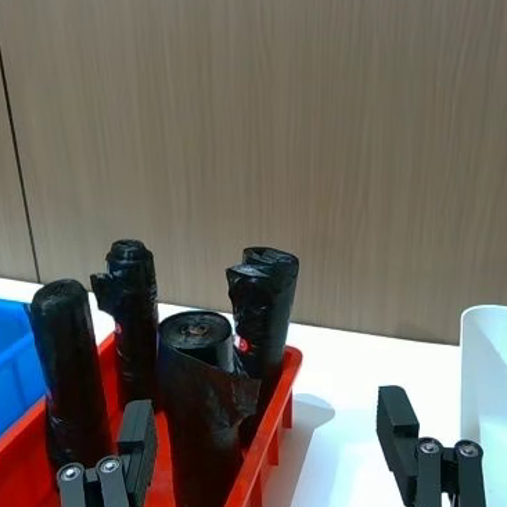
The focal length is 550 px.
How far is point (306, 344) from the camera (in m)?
0.622
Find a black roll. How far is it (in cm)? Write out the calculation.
Pixel: (60, 320)
Opposite edges: (44, 377), (99, 370)
Apparent span = √((99 - 44)² + (377 - 370)²) = 55 px
Physical span ≈ 3.7 cm
Distance = focal length × physical span / apparent span = 550 × 3.7 / 55 = 37.0 cm
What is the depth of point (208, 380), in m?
0.311
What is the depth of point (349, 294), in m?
0.627
